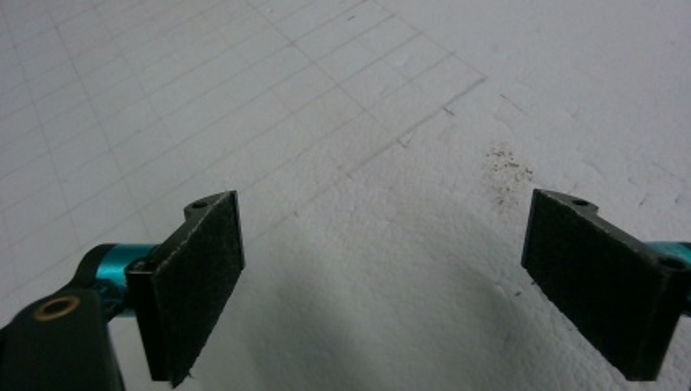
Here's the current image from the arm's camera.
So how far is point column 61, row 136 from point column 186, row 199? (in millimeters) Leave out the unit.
79
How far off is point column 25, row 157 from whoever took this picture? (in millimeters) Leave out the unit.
157
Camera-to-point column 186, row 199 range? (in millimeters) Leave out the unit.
134
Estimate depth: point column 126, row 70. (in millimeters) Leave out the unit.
177
